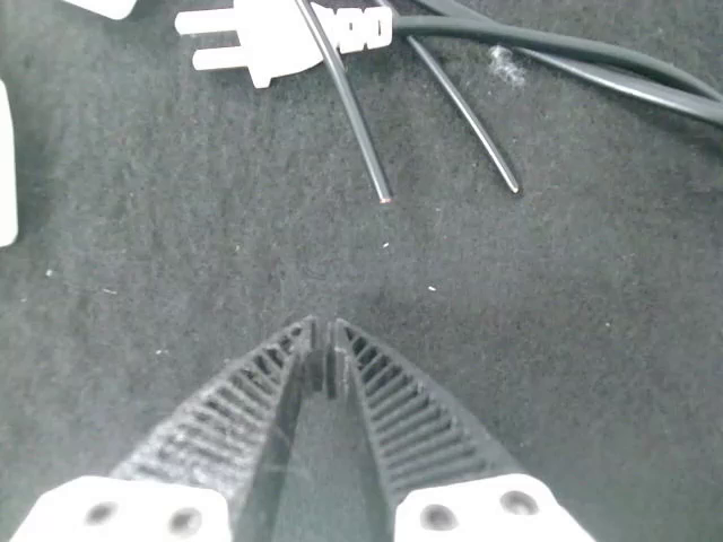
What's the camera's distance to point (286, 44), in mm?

About 129 mm.

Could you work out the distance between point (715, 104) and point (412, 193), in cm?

Estimated: 8.0 cm.

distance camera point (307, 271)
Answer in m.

Point (307, 271) sits about 0.135 m away.

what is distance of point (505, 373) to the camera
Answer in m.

0.132 m, roughly.

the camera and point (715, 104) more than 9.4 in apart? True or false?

False

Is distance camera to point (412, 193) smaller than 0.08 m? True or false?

False

